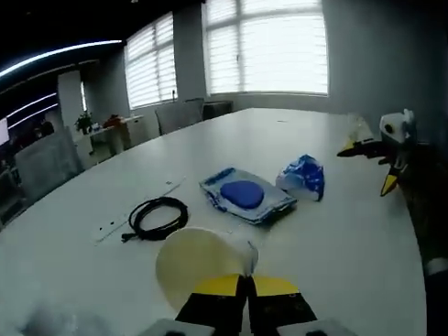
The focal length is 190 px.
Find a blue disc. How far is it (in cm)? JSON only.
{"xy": [246, 194], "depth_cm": 40.9}
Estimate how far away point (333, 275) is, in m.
0.234
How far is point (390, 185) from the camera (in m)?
0.307
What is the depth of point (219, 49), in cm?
230.4
